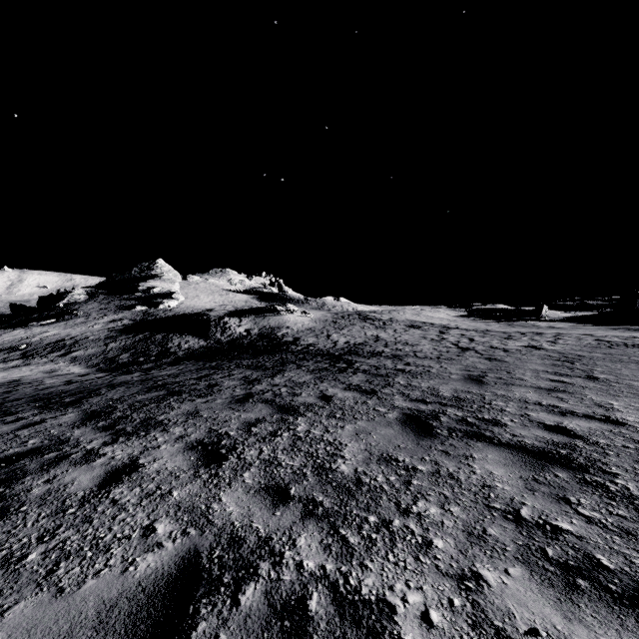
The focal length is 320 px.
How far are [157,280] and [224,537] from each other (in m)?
76.9

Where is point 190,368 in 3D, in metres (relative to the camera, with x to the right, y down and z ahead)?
(-6.34, 2.42, 15.67)

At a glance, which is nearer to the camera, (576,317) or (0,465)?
(0,465)

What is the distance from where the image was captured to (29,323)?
41.8m

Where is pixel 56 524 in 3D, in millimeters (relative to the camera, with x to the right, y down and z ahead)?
(-2279, 1777, 2768)

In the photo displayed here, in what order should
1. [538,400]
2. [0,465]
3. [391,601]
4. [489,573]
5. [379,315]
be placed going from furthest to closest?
[379,315] → [538,400] → [0,465] → [489,573] → [391,601]

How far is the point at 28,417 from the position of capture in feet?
22.7

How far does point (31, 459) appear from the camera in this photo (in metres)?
4.30

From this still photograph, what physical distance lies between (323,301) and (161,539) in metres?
71.0

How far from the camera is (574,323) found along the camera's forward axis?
44781 millimetres

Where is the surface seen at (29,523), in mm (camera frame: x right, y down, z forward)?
(-2539, 1787, 2797)

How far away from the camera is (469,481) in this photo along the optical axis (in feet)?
10.7

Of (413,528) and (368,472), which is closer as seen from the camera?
(413,528)

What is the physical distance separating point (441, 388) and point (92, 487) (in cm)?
670

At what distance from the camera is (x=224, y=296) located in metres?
72.5

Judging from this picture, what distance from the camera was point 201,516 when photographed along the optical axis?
9.24 feet

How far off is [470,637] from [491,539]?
907 millimetres

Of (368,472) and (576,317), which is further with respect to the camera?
(576,317)

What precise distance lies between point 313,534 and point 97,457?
3369 millimetres

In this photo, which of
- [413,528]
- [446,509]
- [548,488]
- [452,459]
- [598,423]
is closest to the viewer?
[413,528]

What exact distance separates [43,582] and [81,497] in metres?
1.22

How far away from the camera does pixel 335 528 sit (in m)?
2.59

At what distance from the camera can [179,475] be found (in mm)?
3625
